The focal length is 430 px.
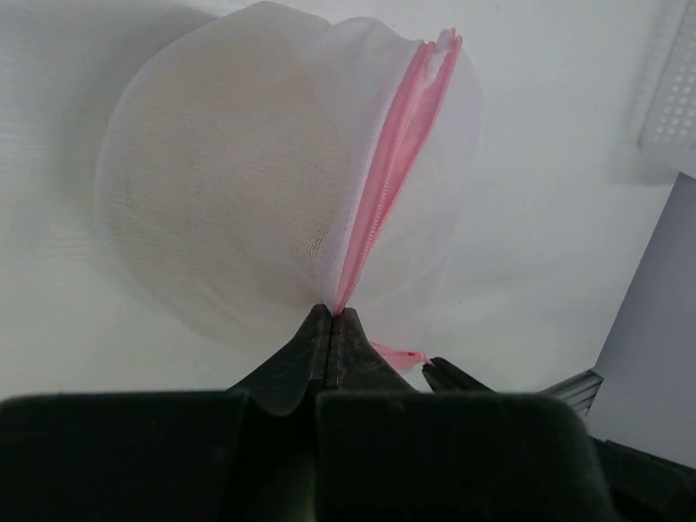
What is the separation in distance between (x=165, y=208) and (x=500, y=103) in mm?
277

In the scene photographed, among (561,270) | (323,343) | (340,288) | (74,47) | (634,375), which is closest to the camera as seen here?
(323,343)

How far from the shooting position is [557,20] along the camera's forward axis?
1.140 feet

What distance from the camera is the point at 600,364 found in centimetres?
76.7

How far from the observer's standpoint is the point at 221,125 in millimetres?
213

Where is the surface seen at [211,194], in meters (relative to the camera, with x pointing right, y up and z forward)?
(-0.071, 0.037, 0.217)

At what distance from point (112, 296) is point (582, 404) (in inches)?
31.83

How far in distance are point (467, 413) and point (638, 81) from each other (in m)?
0.554

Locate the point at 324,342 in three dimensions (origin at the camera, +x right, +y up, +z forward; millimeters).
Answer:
(-7, -19, 106)

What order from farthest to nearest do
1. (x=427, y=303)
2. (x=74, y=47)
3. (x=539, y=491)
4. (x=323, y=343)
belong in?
(x=427, y=303) → (x=74, y=47) → (x=323, y=343) → (x=539, y=491)

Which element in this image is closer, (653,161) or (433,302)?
(433,302)

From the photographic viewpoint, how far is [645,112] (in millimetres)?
484

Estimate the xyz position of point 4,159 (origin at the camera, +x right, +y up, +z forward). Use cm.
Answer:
(-15.8, 4.9, 19.3)

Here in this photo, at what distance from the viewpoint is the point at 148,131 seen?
212 millimetres

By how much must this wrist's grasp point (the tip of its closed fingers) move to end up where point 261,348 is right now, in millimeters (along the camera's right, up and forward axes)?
(-59, -43, 160)

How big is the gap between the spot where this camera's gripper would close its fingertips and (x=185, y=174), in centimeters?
12.3

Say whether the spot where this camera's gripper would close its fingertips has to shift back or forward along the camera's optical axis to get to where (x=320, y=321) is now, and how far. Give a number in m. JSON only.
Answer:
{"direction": "back", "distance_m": 0.025}

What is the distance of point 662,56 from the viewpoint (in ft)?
1.491

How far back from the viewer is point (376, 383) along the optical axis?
81 millimetres

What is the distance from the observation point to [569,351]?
0.653 meters

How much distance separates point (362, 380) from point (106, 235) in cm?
20.2

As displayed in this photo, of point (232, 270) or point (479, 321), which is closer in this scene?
point (232, 270)

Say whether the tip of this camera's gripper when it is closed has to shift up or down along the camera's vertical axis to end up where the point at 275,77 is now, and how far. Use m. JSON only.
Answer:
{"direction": "up", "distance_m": 0.115}

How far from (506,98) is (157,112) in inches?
10.80

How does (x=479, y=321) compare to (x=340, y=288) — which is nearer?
(x=340, y=288)

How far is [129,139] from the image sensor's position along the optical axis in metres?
0.212

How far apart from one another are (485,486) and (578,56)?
452 millimetres
